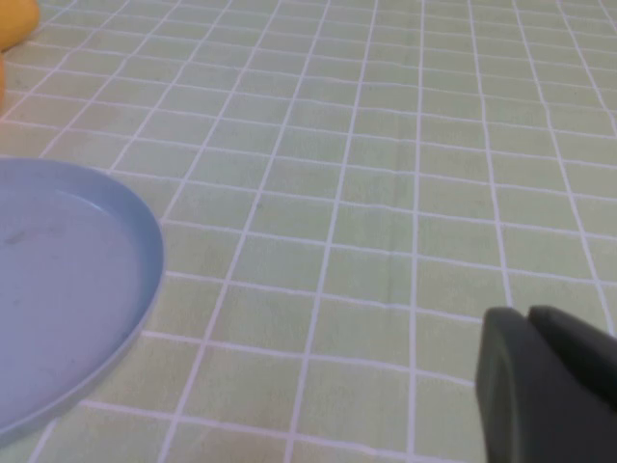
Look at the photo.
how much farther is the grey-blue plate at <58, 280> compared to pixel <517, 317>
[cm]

18.2 centimetres

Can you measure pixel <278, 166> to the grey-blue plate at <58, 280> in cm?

15.2 centimetres

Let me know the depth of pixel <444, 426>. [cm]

24.5 centimetres

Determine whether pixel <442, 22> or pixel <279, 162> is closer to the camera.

pixel <279, 162>

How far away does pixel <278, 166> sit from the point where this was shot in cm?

37.9 centimetres

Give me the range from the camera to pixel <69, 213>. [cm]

32.8 centimetres

